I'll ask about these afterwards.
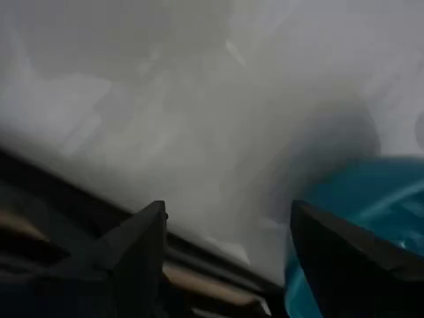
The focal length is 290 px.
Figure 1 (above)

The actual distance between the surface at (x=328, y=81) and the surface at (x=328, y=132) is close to 5.1cm.
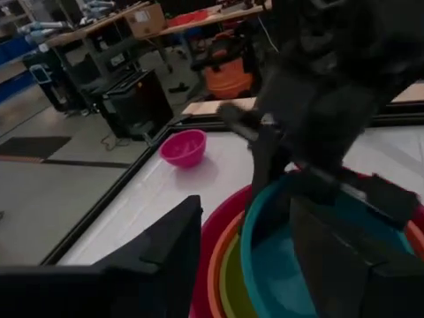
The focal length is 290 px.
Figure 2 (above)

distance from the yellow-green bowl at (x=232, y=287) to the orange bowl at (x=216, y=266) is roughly 2.9cm
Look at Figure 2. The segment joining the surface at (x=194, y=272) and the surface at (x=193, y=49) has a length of 359.4cm.
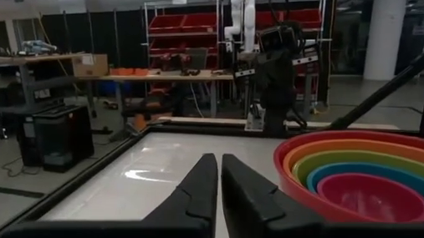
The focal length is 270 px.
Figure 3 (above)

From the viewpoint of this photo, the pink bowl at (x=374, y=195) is 36.2cm away.
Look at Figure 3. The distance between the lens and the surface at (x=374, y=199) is 35.9cm.
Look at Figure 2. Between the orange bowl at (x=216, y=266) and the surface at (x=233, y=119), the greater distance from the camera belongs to the orange bowl at (x=216, y=266).
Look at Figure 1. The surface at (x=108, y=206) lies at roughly 22.1cm from the camera.
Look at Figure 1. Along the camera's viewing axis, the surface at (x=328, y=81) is 21.5cm out.
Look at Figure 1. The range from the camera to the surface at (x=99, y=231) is 21.0cm.
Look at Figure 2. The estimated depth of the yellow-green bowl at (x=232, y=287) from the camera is 30.4cm.
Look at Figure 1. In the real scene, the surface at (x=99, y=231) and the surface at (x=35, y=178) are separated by 5.8cm, point to point.
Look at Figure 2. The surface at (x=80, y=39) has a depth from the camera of 327.6cm.
